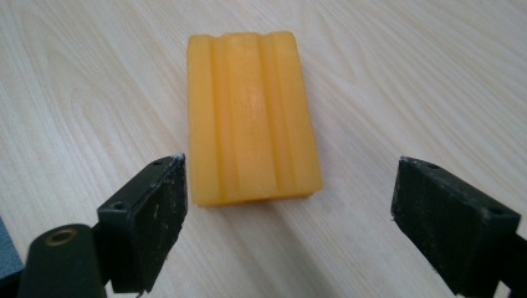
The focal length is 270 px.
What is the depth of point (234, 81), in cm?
16.2
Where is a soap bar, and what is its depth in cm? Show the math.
Pixel: (252, 158)
Edge pixels: (189, 122), (307, 110)
Size in pixels = √((307 − 189)² + (122 − 110)²) = 119 px
Actual size ≈ 6.8 cm
Depth = focal length × actual size / size in pixels = 270 × 6.8 / 119 = 15.4 cm
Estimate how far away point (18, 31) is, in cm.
19.8
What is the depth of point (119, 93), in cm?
18.8
